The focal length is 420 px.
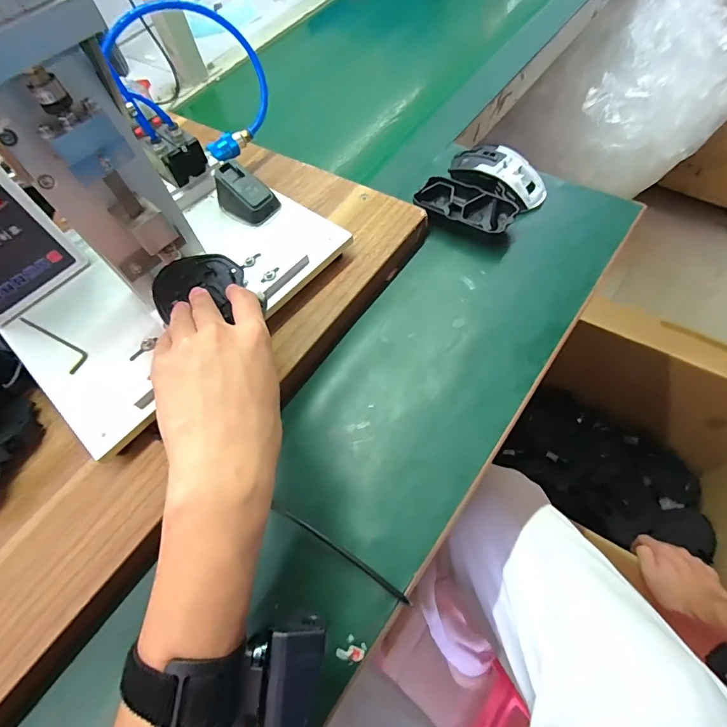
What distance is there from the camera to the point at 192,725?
20.4cm

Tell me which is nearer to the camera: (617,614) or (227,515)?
(227,515)

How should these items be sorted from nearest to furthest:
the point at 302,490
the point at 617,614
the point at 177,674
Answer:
the point at 177,674 → the point at 302,490 → the point at 617,614

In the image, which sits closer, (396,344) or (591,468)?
(396,344)

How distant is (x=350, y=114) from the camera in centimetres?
112.6

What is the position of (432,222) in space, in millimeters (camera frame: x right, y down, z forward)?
(79, -162, 486)

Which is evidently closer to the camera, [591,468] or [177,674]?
[177,674]

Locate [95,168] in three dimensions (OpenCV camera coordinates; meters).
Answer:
(-0.165, -0.120, 0.261)

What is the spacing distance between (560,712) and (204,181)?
648 mm

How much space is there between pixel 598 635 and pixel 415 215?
449 millimetres

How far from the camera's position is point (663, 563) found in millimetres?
586

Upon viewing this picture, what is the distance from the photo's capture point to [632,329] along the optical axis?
0.819 meters

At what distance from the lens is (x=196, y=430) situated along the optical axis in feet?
0.781

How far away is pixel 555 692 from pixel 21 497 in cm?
50.7

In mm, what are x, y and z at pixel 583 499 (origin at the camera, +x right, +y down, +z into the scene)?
(428, 264, 825)

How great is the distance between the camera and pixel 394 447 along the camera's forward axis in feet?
1.198

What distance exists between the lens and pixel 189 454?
23.5 cm

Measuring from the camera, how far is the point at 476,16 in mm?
1053

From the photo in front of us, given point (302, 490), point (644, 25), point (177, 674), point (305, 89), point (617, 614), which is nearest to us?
point (177, 674)

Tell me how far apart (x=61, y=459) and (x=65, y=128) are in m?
0.268

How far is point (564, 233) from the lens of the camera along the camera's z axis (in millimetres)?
476

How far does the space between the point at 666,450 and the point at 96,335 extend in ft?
3.663

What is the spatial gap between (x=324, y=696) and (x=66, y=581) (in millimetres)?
211
